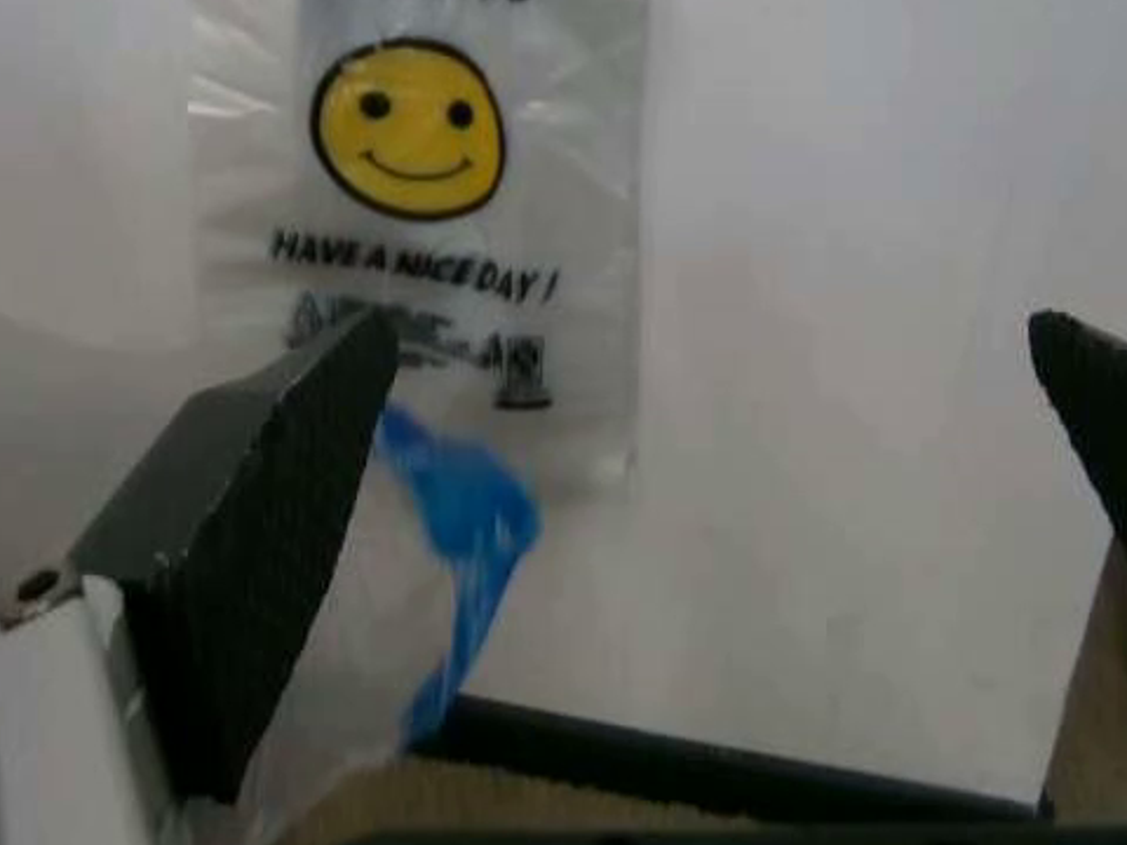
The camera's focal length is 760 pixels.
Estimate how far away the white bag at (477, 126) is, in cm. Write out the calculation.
Physical span ≈ 29.7 cm
Endpoints: (190, 119), (638, 131)
Span in pixels = √((638 - 190)² + (131 - 119)²) = 448 px
Distance = focal length · physical span / span in pixels = 760 · 29.7 / 448 = 50.4 cm
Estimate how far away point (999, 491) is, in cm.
54.0
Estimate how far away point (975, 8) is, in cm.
46.1
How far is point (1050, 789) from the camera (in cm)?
66.6
